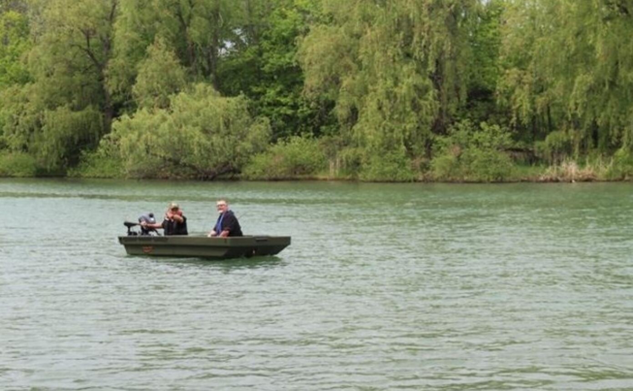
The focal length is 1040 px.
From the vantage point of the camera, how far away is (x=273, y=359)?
14891mm

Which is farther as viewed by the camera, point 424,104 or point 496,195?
point 424,104

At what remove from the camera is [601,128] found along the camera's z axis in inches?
2486

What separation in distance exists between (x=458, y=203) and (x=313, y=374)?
111ft

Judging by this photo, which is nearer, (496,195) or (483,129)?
(496,195)

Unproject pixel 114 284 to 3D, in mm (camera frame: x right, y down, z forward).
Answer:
(-4418, 1940, 22750)

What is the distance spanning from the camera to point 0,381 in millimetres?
13703

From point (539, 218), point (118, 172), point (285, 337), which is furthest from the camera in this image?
point (118, 172)

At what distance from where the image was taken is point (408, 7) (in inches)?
2581

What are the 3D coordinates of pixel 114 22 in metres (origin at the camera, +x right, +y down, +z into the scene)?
(-15.22, -13.02, 78.56)

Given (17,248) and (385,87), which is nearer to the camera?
(17,248)

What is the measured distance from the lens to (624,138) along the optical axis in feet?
200

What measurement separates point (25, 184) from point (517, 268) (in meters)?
49.6

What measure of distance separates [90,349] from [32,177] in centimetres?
6643

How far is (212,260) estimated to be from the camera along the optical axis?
26.4 metres

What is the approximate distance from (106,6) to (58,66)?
582 cm

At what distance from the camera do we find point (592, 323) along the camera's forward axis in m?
17.5

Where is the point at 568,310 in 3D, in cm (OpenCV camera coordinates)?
(456, 208, 1881)

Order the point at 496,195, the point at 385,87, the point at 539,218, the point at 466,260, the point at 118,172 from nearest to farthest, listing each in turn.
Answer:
the point at 466,260
the point at 539,218
the point at 496,195
the point at 385,87
the point at 118,172

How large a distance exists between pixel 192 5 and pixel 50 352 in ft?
213

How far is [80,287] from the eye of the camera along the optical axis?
872 inches

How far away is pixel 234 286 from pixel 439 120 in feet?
161

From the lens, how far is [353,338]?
53.5 feet
